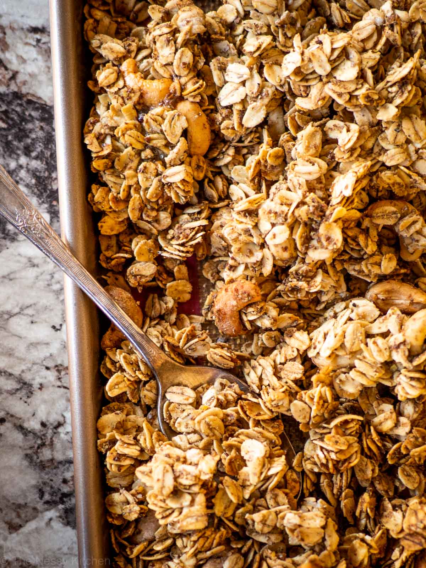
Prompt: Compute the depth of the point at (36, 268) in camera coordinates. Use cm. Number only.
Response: 35.4

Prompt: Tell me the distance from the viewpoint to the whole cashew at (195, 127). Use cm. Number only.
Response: 32.3

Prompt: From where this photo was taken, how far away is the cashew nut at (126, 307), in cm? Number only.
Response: 32.6

